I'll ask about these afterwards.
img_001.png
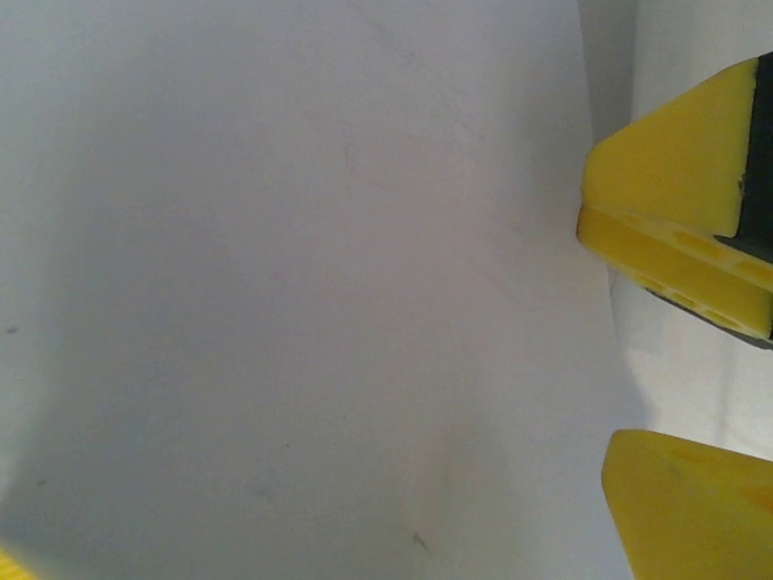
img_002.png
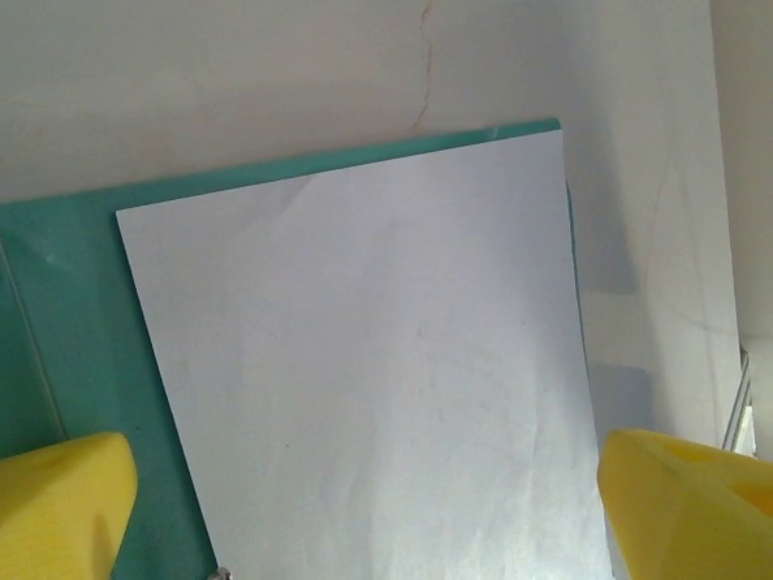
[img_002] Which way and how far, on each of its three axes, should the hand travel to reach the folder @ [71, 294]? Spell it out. left by five centimetres, up by three centimetres, forward by one centimetre
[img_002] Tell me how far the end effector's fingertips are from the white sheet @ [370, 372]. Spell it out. six centimetres
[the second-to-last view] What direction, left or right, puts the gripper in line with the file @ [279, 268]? left
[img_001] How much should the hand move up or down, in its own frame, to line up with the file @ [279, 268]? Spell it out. up by three centimetres
